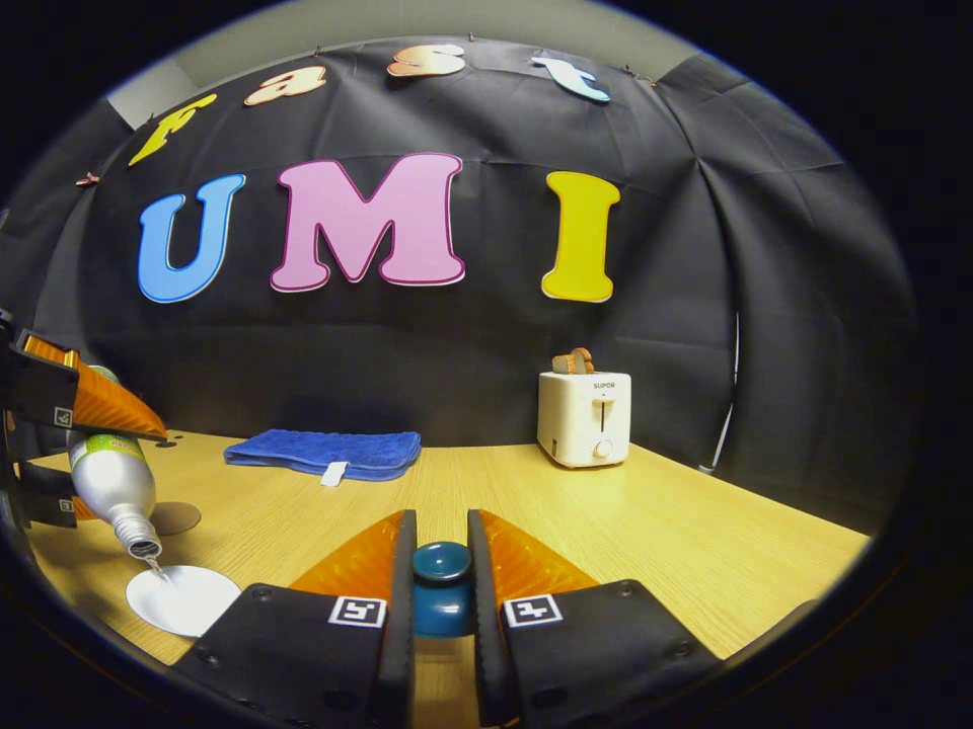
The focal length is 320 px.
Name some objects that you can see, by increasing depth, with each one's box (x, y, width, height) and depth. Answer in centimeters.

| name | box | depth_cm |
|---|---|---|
| white toaster | [537, 372, 94, 96] | 45.2 |
| pink letter M | [271, 153, 193, 139] | 52.7 |
| blue towel | [224, 429, 197, 52] | 52.7 |
| yellow letter I | [541, 171, 79, 132] | 55.8 |

